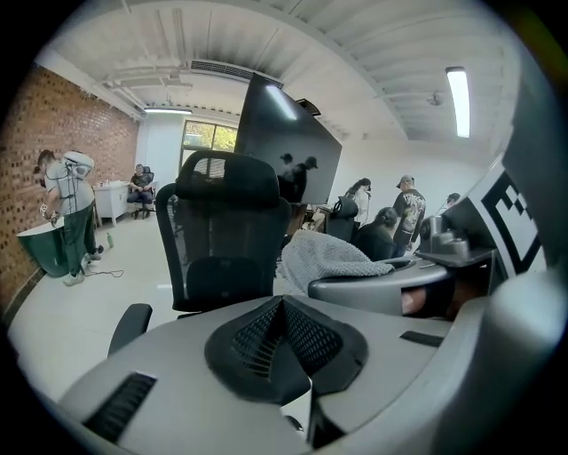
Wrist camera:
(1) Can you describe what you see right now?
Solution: Through a fisheye view, I see a bright room with several people, a black mesh office chair, a large dark screen, a grey textured cloth and a grey surface in front of me.
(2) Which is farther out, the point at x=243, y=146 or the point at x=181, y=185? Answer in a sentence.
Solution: The farther one is the point at x=243, y=146.
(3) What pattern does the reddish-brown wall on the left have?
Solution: Brick
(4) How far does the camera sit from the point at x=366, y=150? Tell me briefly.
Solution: Looks like 2841 mm.
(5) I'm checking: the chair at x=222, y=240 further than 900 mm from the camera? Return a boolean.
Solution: false
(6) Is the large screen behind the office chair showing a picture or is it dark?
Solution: The screen is dark, with only reflections visible on it.
